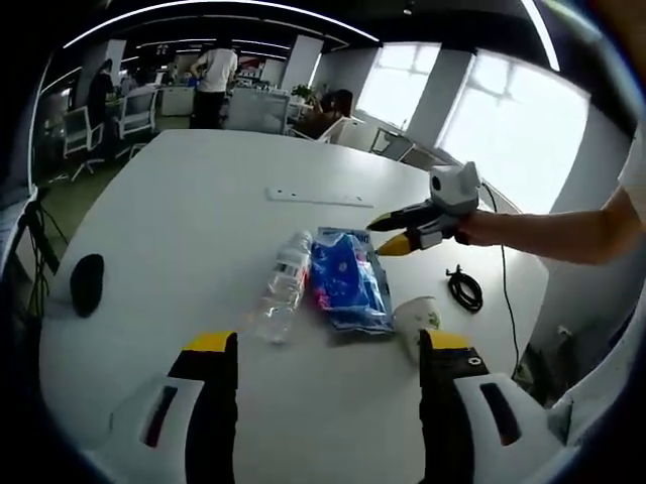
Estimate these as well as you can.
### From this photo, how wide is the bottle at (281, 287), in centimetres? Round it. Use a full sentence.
To fit around the bottle at (281, 287), the fingers should spread 4 centimetres.

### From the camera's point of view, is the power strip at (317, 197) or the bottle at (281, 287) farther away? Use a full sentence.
Of the bottle at (281, 287) and the power strip at (317, 197), the one farther from the camera is the power strip.

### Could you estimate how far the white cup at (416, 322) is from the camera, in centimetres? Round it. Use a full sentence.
The camera is separated from the white cup at (416, 322) by 26 centimetres.

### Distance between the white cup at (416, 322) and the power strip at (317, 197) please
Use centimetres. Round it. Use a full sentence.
The distance separating the white cup at (416, 322) and the power strip at (317, 197) is roughly 38 centimetres.

